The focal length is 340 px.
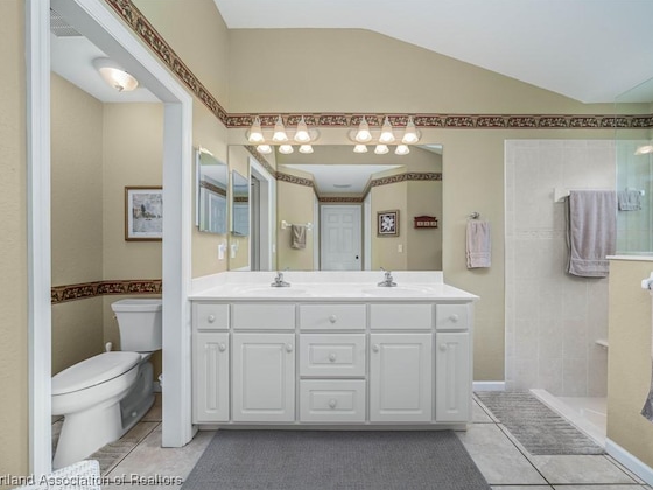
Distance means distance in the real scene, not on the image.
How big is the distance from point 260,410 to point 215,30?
255cm

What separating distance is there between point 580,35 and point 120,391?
3.66m

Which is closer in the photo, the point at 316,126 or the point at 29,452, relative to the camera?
the point at 29,452

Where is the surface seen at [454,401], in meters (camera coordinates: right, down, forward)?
(0.76, 0.93, 1.96)

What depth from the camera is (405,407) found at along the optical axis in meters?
1.97

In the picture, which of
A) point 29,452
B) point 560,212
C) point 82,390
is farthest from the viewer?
point 560,212

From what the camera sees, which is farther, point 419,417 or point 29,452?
point 419,417

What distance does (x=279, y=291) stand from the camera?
7.77 feet

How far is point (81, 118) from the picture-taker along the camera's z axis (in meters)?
2.54

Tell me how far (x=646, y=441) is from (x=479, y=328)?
1156 mm

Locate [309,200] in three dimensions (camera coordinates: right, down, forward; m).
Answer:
(-0.13, -0.36, 2.74)

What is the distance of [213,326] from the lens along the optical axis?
2046mm

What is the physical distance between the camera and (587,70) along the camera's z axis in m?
2.38

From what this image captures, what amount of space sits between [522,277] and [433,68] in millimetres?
1824

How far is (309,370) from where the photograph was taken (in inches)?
79.0

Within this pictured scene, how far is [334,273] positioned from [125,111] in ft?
6.71

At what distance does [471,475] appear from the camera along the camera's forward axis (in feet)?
5.47

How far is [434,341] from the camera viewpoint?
1.98 meters

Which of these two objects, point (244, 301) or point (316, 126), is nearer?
point (244, 301)

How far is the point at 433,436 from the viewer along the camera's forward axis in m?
2.00

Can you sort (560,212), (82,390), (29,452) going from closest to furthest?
(29,452) < (82,390) < (560,212)

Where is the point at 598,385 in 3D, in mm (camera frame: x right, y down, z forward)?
(2191, 1129, 2595)

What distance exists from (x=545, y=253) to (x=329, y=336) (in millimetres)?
1925
